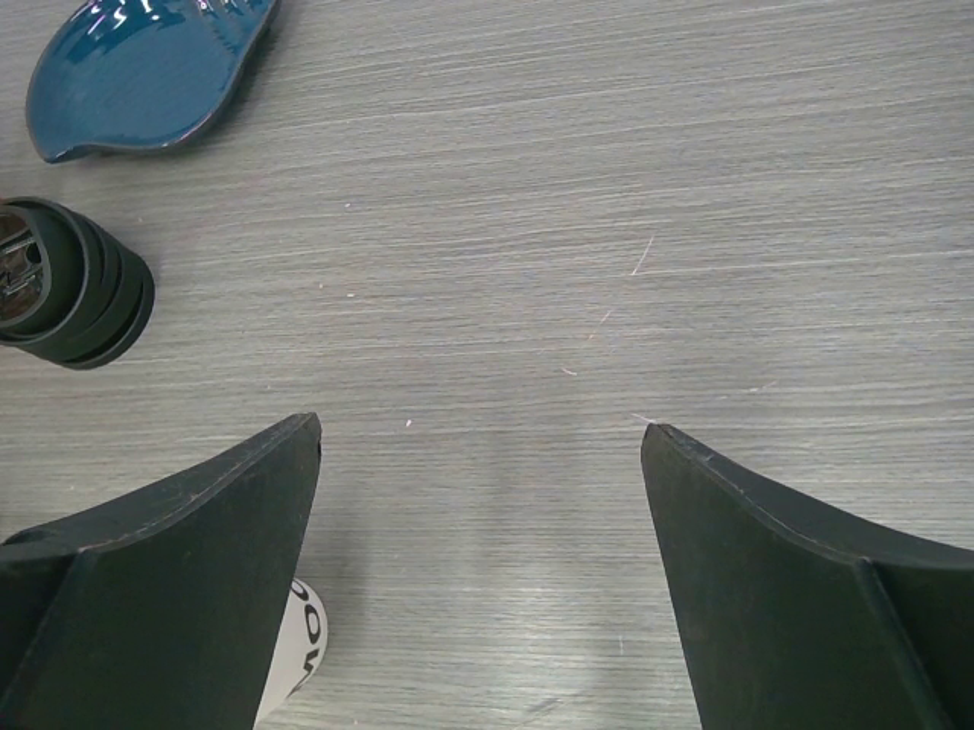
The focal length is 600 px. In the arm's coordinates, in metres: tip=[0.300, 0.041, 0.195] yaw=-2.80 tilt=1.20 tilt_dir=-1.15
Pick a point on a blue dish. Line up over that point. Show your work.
Blue dish: pixel (137, 75)
Spot straight below the gripper: (546, 501)
Offset right in the image ≈ -0.292 m
Offset up in the image ≈ 0.304 m
Image right, in the arm's axes = (cos(yaw), sin(yaw)) = (cos(-2.80), sin(-2.80)) = (-0.942, -0.335)
Image up, in the arm's axes = (-sin(yaw), cos(yaw)) = (0.335, -0.942)
Move = offset right * image right + offset up * image up = -0.292 * (-0.942, -0.335) + 0.304 * (0.335, -0.942) = (0.377, -0.189) m
Target = tip + move = (0.300, 0.041) + (0.377, -0.189) = (0.677, -0.148) m
Length of the move = sqrt(0.377^2 + (-0.189)^2) = 0.422 m
Already lined up (within 0.02 m)? 0.422 >= 0.02, so no
